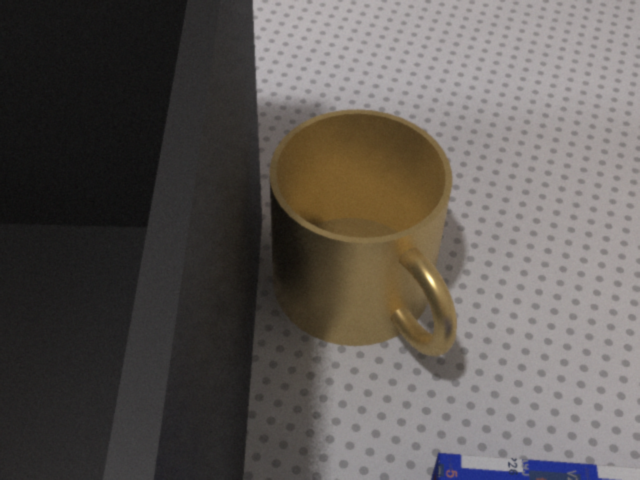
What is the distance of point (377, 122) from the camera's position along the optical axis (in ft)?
1.43

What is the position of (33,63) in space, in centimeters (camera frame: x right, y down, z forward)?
(-12.6, -7.8, 39.9)

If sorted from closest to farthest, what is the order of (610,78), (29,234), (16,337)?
(16,337)
(29,234)
(610,78)

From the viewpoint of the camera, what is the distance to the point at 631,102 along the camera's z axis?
0.56 meters

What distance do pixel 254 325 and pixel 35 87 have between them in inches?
6.00

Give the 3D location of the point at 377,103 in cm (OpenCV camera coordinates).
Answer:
(3.5, -8.3, 55.6)

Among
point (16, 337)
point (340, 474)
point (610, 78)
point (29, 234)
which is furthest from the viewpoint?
point (610, 78)

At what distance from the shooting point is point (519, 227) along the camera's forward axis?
496mm

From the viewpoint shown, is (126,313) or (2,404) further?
(126,313)

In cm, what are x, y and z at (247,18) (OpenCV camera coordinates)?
(-2.8, -8.7, 35.7)

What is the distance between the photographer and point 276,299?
0.46 metres

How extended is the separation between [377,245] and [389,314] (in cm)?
5.6

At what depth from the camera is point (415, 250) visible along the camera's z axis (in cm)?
39.4

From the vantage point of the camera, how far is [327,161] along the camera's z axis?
1.490ft

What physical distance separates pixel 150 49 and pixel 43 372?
160mm

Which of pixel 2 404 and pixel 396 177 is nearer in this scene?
pixel 2 404

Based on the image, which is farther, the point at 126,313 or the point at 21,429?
the point at 126,313

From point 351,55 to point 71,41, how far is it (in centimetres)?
23.4

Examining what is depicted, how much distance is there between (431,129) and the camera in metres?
0.54

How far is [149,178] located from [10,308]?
0.309 feet

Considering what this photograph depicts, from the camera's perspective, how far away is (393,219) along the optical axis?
482 mm

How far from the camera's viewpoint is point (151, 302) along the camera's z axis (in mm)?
192

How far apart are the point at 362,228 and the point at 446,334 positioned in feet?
0.37
